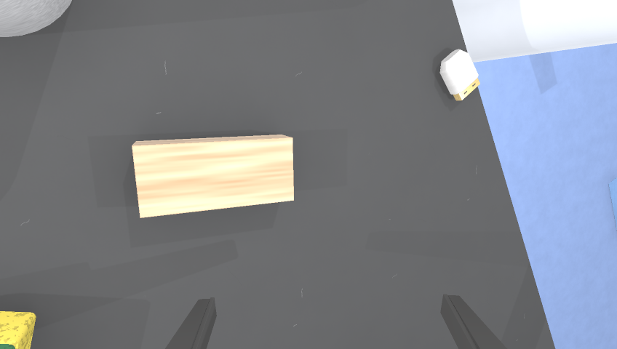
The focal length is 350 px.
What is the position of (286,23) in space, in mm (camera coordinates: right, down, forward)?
(-13, -88, 206)

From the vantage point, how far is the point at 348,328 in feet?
0.863

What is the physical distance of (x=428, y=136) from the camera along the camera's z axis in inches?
10.11

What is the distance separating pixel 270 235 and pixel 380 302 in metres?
0.108

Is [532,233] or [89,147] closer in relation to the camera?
[89,147]

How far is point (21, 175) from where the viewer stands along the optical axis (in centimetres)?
17.4

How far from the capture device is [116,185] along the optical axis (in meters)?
0.190

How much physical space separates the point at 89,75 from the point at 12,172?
0.060 m

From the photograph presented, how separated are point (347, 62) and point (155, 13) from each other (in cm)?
11.2

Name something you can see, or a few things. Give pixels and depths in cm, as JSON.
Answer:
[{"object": "plug", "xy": [459, 74], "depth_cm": 24.3}, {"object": "block", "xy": [212, 173], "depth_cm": 18.5}]

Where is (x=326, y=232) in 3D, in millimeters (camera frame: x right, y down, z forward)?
(12, 39, 241)

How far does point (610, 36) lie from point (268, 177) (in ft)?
1.045

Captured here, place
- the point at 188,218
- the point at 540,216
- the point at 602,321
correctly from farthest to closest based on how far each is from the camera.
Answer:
the point at 602,321, the point at 540,216, the point at 188,218

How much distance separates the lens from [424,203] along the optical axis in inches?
10.50

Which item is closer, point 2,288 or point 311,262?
point 2,288

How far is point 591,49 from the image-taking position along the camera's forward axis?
5.115 feet

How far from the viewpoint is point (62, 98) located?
0.572ft

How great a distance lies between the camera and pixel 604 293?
1953mm
